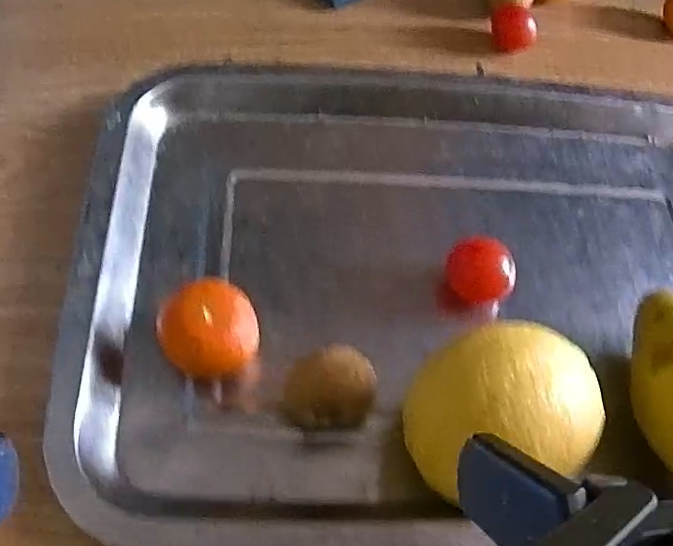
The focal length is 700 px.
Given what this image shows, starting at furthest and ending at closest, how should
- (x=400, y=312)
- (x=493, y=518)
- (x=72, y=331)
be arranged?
(x=400, y=312) > (x=72, y=331) > (x=493, y=518)

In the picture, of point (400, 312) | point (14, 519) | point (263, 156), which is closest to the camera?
point (14, 519)

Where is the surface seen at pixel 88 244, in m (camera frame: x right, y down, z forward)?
(-0.088, -0.010, 0.236)

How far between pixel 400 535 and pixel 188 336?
0.090 meters

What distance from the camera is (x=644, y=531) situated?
8.3 cm

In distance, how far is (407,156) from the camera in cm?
28.9

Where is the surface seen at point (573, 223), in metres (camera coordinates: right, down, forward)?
(0.100, -0.020, 0.279)

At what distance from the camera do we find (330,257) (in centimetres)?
26.1

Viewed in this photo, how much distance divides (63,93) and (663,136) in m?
0.289

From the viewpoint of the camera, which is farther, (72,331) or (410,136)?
(410,136)

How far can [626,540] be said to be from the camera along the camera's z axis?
0.080 metres

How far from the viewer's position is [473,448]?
12.8 centimetres

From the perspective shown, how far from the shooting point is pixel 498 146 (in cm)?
29.7

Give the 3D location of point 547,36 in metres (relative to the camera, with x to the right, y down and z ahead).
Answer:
(0.117, -0.126, 0.347)

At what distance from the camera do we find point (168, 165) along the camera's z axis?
276mm

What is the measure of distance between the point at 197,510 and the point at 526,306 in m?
0.141

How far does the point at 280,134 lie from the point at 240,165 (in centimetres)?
2.4

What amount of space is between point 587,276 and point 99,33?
25.8cm

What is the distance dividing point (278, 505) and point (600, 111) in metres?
0.227

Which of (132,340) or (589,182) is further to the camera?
(589,182)

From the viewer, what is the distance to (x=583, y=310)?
0.847 feet

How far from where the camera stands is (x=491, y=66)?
32.9cm
